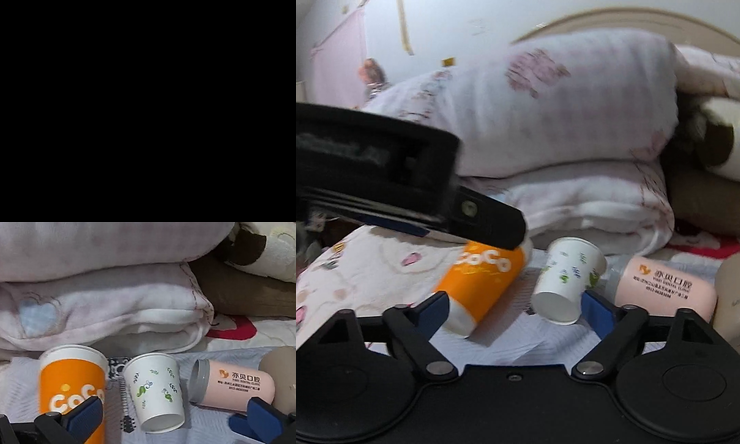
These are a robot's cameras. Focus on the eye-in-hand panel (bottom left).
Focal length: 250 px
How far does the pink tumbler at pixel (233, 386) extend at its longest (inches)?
It comes to about 4.6 in.

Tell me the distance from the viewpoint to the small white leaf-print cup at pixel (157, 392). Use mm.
I'd estimate 271 mm.

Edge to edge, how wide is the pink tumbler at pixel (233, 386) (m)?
That'd be about 0.061 m.

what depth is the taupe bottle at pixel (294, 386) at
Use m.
The taupe bottle at pixel (294, 386) sits about 0.308 m away.

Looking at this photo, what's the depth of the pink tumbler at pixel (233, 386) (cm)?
That's 30.4 cm.

